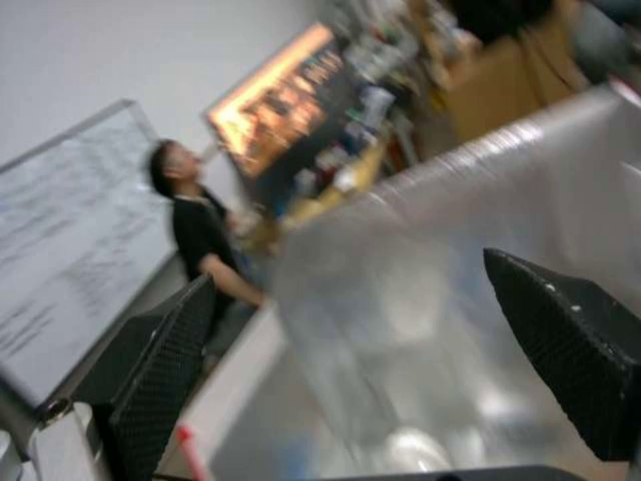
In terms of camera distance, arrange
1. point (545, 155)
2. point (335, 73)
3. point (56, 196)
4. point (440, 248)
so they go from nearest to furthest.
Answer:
point (545, 155), point (440, 248), point (335, 73), point (56, 196)

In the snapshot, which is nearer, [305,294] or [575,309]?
[575,309]

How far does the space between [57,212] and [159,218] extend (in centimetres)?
66.8

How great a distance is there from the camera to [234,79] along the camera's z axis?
139.15 inches

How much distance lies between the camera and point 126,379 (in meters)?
0.072

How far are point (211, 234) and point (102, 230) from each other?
1096 mm

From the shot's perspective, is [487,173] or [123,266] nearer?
[487,173]

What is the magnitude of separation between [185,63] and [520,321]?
355.2 centimetres

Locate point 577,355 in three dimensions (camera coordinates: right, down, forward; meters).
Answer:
(0.062, 0.020, 0.078)

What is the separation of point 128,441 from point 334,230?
0.243 metres

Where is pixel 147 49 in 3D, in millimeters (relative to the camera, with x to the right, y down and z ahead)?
(-1514, -1282, 2839)

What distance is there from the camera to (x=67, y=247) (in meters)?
2.055

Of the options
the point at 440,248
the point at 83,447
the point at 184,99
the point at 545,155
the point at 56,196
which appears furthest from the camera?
the point at 184,99

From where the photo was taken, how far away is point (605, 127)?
199mm

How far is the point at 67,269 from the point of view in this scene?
6.672 ft

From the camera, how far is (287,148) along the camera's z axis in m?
1.421

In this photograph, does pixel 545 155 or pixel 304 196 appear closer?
pixel 545 155

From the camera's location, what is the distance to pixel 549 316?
8.6 centimetres

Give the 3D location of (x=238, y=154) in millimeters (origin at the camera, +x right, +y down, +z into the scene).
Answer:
(-328, -271, 1323)

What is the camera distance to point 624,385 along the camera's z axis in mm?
66

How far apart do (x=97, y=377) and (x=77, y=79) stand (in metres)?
2.997

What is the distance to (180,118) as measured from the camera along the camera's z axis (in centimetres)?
294.5

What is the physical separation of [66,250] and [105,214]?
0.311 meters
